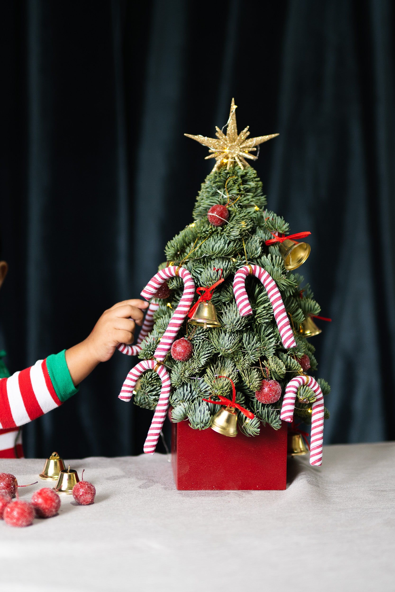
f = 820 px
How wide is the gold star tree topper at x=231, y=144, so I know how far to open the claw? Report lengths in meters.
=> Somewhere near 0.14 meters.
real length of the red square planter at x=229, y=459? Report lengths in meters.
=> My estimate is 0.16 meters.
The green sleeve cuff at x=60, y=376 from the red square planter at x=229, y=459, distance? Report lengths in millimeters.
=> The distance is about 301 millimeters.
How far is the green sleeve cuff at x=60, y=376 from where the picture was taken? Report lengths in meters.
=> It's roughly 1.26 meters from the lens.
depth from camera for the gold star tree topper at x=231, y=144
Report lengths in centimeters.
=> It's about 120 centimeters away.
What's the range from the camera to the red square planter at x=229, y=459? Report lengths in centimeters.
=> 113 centimeters from the camera.
